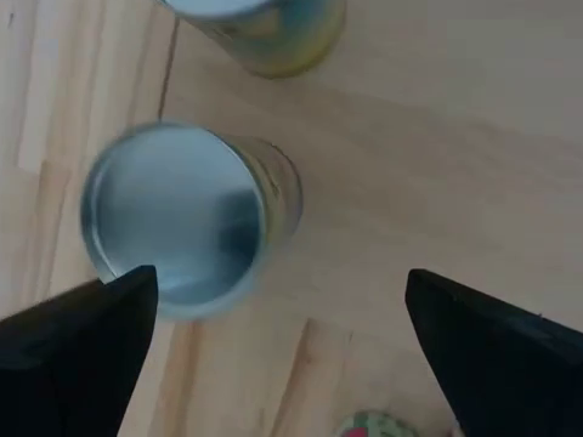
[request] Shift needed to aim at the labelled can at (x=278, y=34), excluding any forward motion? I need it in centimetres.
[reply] left: 0.2 centimetres, up: 7.1 centimetres
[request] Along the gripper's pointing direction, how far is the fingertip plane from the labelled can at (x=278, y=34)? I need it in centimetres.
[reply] 6.3 centimetres
